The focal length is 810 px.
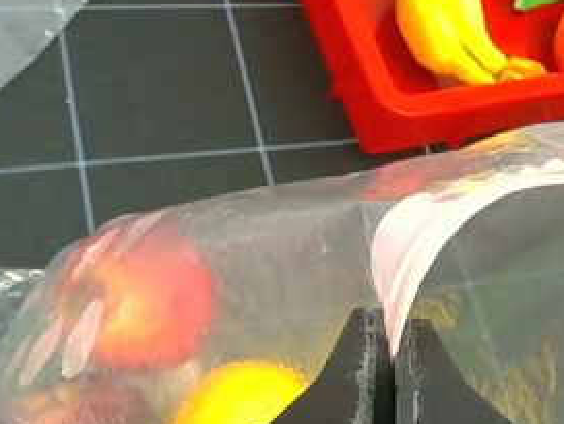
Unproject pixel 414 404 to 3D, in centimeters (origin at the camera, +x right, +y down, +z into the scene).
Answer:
(1.6, 2.4, 9.9)

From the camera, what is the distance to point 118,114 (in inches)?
19.43

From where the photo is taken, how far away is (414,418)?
0.307 feet

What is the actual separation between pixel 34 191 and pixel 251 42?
0.167 m

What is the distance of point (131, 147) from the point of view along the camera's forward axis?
1.592 feet

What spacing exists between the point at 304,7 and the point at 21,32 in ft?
0.580

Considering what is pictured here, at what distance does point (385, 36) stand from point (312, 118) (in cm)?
8.5

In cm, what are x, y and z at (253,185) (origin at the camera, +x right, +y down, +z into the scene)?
(-1.6, -1.6, 49.0)

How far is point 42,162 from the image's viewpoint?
47.1cm

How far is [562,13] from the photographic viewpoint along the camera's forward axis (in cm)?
59.6

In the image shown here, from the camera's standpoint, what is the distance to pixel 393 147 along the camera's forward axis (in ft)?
1.664

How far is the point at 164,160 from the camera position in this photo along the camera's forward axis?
0.486 metres

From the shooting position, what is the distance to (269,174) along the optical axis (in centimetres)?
49.6

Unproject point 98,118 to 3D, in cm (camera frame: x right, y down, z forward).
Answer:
(-10.3, -5.3, 48.9)

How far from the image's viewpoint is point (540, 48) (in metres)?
0.575
